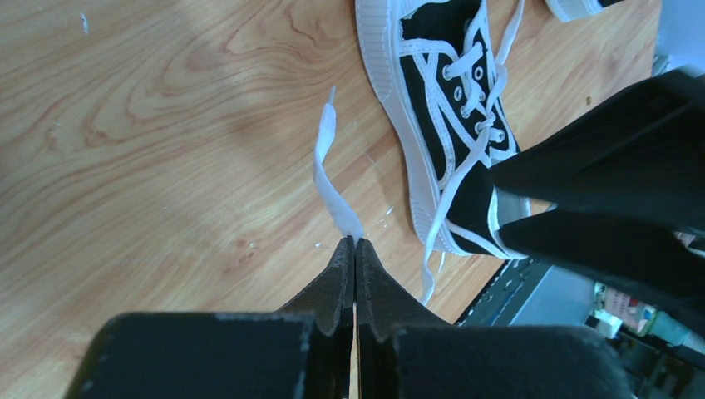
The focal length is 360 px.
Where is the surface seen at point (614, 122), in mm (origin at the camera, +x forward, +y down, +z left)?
(156, -35, -112)

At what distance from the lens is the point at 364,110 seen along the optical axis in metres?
0.249

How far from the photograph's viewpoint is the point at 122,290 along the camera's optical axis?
18.5cm

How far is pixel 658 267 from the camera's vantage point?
6.40 inches

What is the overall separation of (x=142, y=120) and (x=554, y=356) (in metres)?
0.188

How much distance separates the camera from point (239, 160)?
0.668 feet

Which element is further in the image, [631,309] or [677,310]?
[631,309]

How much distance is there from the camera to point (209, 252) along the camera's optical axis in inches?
8.24

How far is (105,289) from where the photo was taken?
180 mm

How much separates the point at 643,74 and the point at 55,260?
2.565 ft

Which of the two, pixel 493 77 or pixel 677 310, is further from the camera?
pixel 493 77

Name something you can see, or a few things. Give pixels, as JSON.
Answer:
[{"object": "white lace", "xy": [335, 203]}]

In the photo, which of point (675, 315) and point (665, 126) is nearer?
point (665, 126)

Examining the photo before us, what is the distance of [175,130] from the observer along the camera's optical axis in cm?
17.8

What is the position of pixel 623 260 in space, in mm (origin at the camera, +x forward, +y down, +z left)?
(170, 28, -126)

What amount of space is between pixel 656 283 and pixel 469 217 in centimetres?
11.5

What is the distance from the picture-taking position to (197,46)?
0.173 meters

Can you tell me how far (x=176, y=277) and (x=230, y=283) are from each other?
0.109 feet
